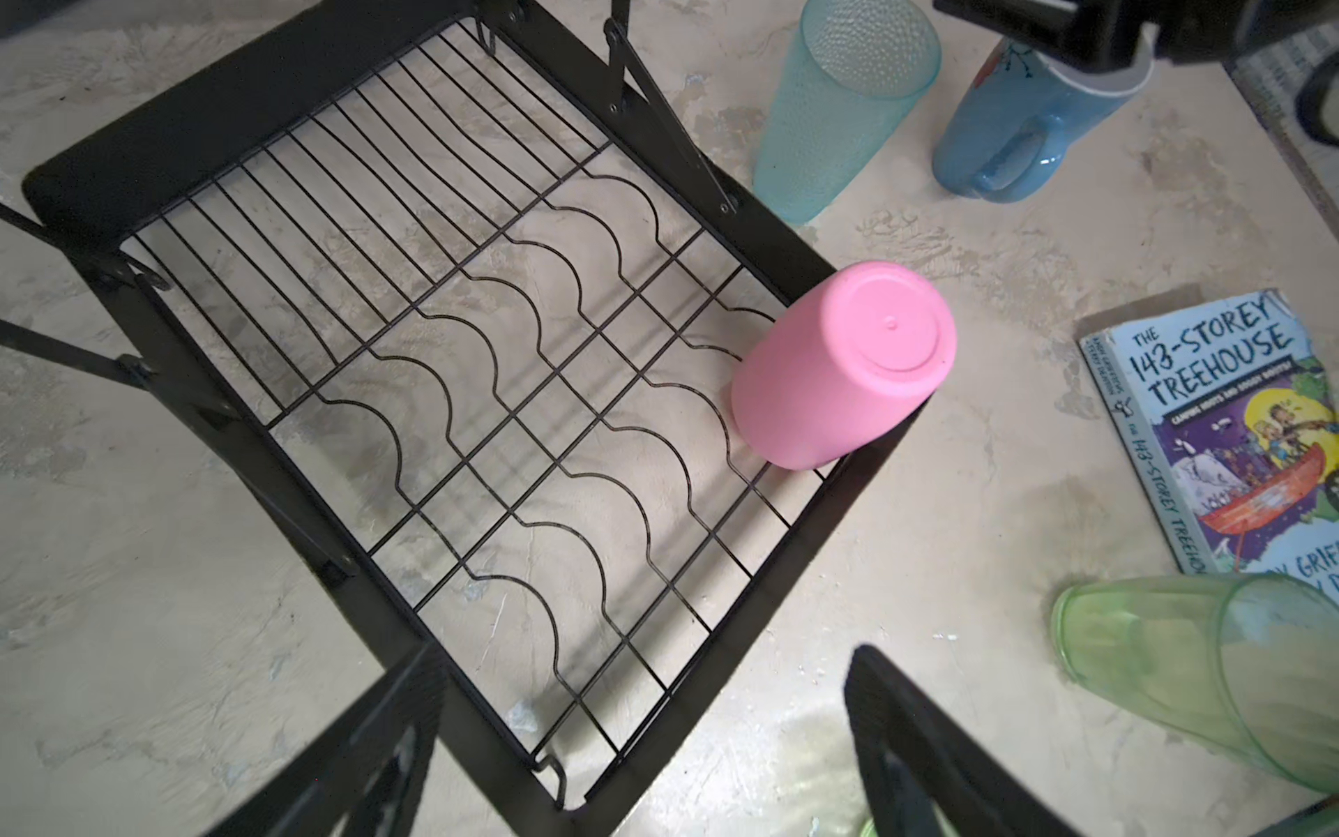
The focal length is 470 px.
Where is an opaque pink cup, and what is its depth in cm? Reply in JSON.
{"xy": [853, 356], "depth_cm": 18.9}
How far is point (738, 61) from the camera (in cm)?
37.9
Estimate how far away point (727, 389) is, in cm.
29.8
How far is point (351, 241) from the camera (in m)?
0.30
